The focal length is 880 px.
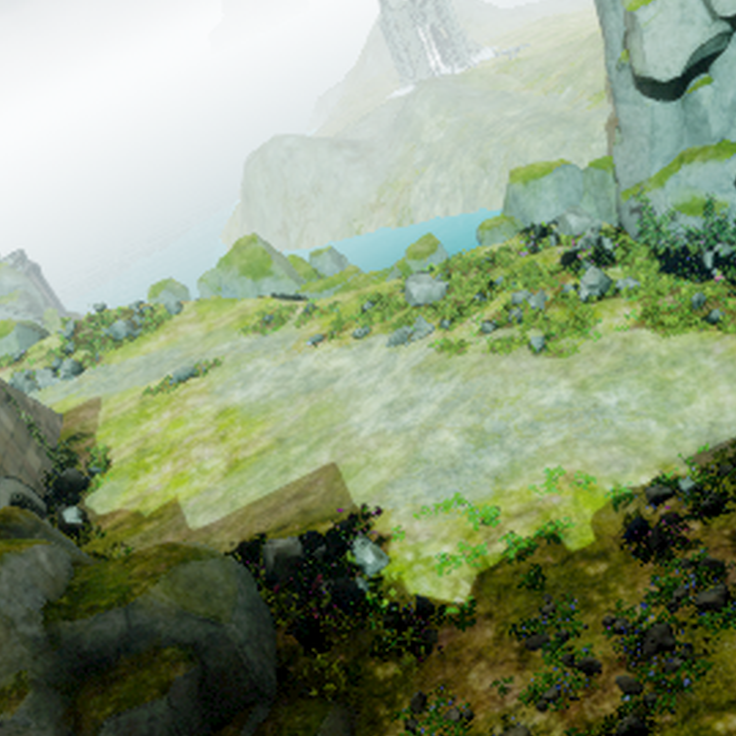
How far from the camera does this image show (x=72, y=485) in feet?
103

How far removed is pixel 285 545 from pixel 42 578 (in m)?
5.46

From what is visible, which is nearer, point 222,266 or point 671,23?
point 671,23

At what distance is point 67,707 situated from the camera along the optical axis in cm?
1675

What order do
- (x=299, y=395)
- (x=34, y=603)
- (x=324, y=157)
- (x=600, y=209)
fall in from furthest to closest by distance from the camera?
(x=324, y=157) > (x=600, y=209) > (x=299, y=395) > (x=34, y=603)

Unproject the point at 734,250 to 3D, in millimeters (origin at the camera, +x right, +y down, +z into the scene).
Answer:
(12014, -3704, 28229)

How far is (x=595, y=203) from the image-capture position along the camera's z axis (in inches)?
1387

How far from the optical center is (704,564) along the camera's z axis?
55.9 feet

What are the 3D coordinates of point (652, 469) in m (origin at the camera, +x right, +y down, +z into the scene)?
(7.04, 2.55, 20.83)

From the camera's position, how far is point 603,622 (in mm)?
16936

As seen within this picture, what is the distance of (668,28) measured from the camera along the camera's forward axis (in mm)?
28011

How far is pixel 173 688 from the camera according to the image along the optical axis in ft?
54.3

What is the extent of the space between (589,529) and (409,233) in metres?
55.4

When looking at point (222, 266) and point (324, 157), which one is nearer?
point (222, 266)

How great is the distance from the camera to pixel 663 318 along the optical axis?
985 inches

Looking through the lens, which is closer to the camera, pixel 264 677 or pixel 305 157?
pixel 264 677

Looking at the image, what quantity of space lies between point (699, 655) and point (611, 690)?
5.73ft

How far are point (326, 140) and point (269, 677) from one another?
228 ft

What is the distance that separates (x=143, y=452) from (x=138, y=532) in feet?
19.8

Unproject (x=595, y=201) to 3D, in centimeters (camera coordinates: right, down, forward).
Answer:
(917, -644, 3522)

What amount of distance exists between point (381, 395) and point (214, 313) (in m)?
18.8

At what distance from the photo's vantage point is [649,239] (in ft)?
101

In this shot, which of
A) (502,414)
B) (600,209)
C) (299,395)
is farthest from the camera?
(600,209)
